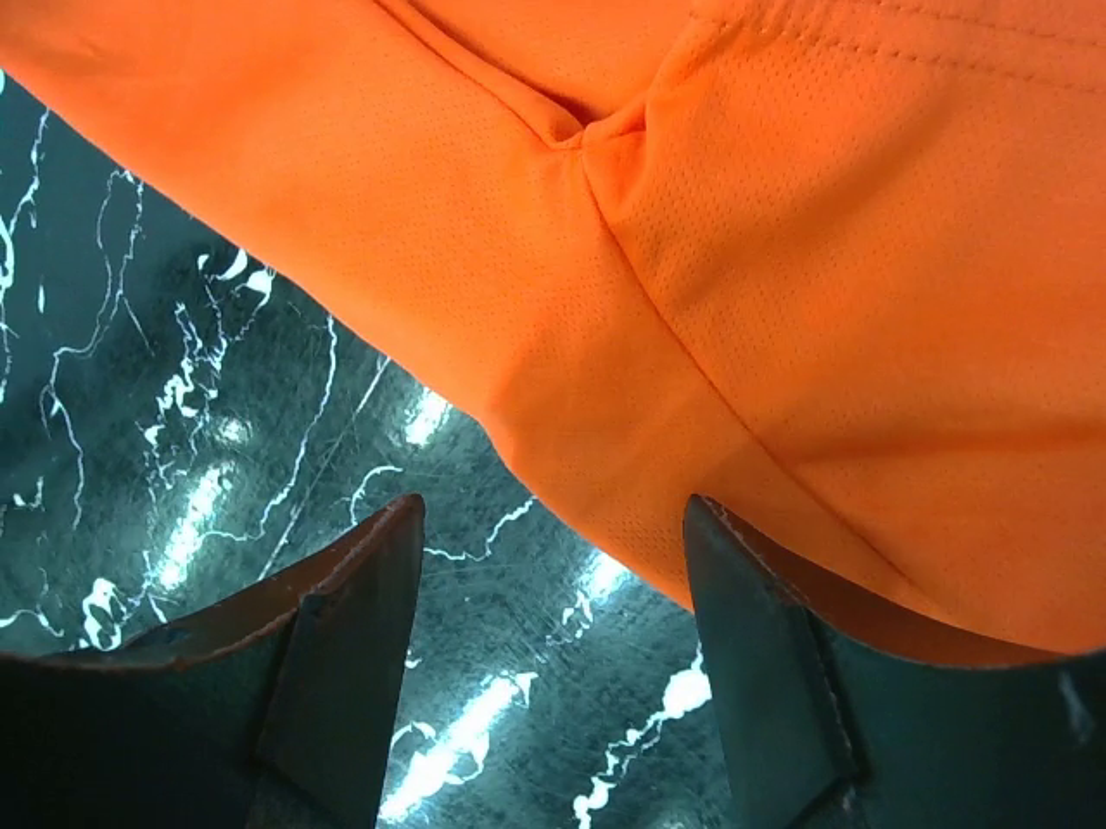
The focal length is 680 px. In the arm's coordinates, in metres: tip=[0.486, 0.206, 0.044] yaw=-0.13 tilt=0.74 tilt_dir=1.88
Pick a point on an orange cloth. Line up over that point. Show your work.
Orange cloth: pixel (757, 254)
Spot straight below the gripper: (572, 492)
Gap right in the image: about 0.040 m
Gap up in the image: about 0.054 m
Image right, in the arm's axes = (cos(yaw), sin(yaw)) = (cos(-0.13), sin(-0.13)) = (0.992, -0.130)
Image up, in the arm's axes = (-sin(yaw), cos(yaw)) = (0.130, 0.992)
Move = gap right * image right + gap up * image up = 0.040 * (0.992, -0.130) + 0.054 * (0.130, 0.992) = (0.047, 0.048) m
Goal = tip + move = (0.486, 0.206) + (0.047, 0.048) = (0.533, 0.254) m
Length of the move = sqrt(0.047^2 + 0.048^2) = 0.067 m
Lined up before the move (within 0.02 m)? 0.067 >= 0.02, so no
